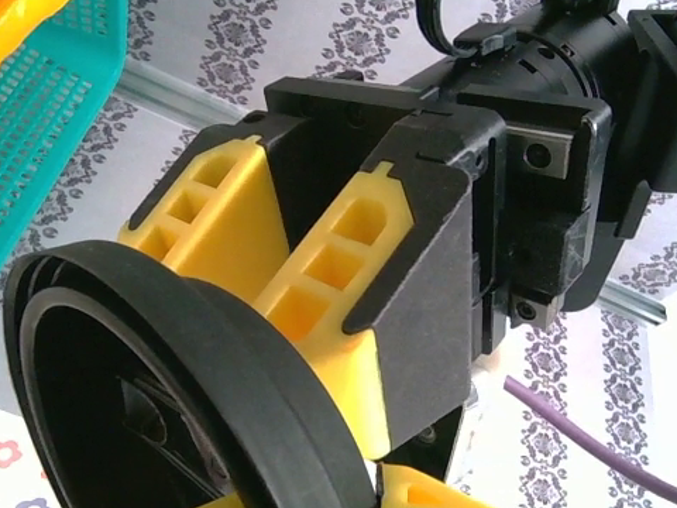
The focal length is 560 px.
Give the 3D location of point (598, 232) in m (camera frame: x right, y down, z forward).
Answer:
(0.105, -0.009, 0.224)

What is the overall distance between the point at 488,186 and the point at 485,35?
7.2cm

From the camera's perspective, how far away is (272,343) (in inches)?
2.90

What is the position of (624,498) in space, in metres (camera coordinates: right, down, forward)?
(0.372, 0.319, 0.699)

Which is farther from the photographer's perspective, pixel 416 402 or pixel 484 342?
pixel 484 342

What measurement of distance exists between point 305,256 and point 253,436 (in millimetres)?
50

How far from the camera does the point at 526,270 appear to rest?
0.14m

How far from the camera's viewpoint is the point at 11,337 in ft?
0.37

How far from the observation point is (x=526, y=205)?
0.13 metres

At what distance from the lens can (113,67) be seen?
593mm

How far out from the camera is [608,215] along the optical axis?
0.724 feet

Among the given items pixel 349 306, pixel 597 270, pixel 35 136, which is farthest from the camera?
pixel 35 136

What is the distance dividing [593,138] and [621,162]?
108 mm

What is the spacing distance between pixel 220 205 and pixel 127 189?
0.59 meters

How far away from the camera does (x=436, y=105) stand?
0.407 ft

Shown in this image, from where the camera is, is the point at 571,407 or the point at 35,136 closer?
the point at 35,136

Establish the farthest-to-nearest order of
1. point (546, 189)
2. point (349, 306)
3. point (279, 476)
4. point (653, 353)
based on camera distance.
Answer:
1. point (653, 353)
2. point (546, 189)
3. point (349, 306)
4. point (279, 476)

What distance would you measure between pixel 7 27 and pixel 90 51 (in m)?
0.15

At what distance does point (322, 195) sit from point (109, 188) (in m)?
0.57

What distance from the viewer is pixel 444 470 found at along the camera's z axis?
0.18 m

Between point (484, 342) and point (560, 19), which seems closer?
point (484, 342)

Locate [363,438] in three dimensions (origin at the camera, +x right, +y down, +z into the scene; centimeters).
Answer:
(0.5, 3.4, 10.1)

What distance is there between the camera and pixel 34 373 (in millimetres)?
112
